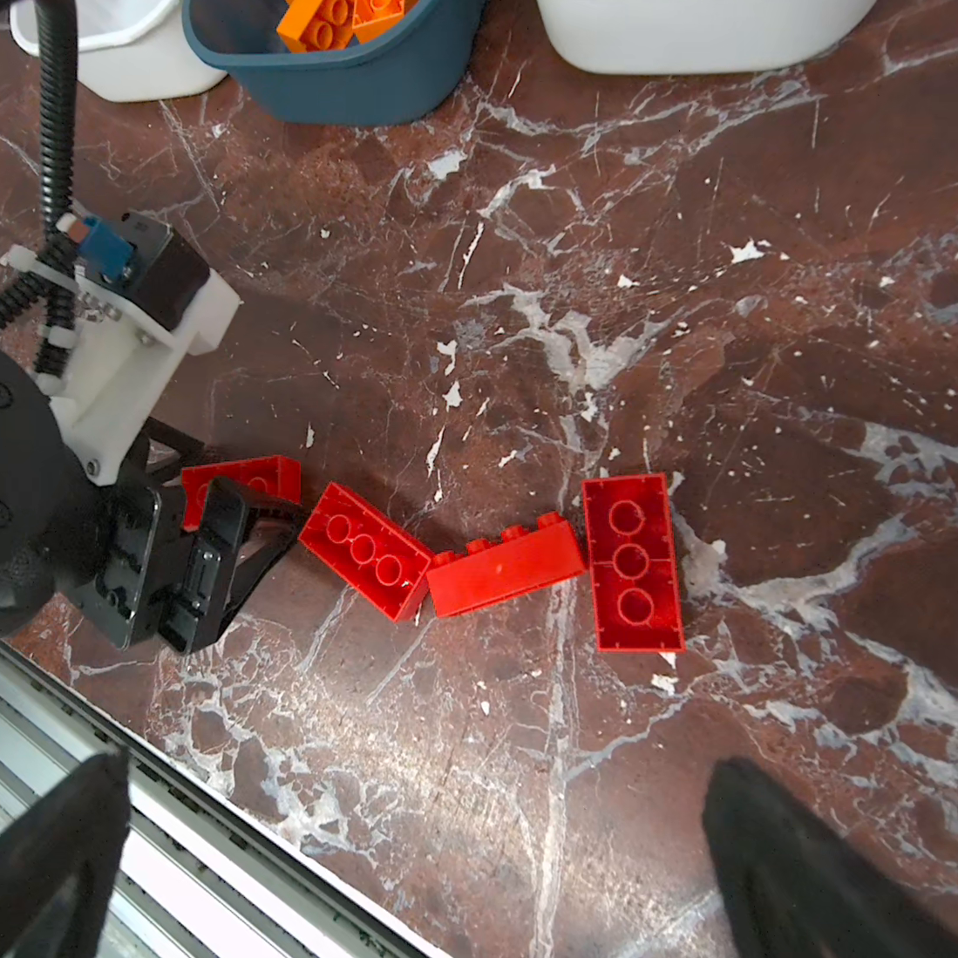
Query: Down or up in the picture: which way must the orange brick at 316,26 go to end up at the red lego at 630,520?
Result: Down
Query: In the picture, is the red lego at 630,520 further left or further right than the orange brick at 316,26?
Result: Right
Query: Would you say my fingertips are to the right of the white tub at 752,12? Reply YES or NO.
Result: NO
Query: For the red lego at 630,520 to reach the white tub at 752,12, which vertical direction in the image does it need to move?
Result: Up
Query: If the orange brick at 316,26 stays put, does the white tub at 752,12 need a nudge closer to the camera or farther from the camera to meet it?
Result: Farther
